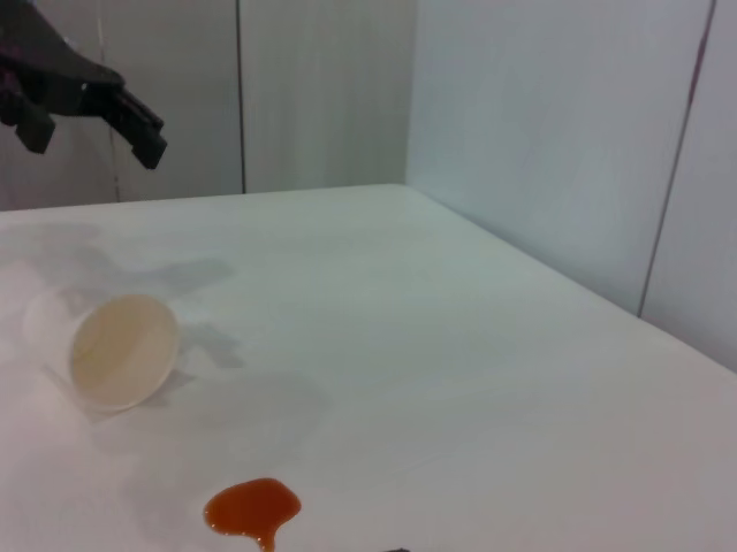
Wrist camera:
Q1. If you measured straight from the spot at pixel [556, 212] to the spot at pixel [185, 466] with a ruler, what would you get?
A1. 46.3 cm.

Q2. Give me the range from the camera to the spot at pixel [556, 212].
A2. 71.1 cm.

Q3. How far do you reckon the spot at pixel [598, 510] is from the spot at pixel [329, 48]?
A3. 124.5 cm.

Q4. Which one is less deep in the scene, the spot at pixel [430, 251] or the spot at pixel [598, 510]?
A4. The spot at pixel [598, 510].

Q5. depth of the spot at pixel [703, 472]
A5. 42.5 cm.

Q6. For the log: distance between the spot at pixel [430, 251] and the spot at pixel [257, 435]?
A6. 36.4 cm.

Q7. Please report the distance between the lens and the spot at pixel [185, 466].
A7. 39.3 cm.

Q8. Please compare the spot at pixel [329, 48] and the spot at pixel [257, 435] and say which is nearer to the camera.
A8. The spot at pixel [257, 435].

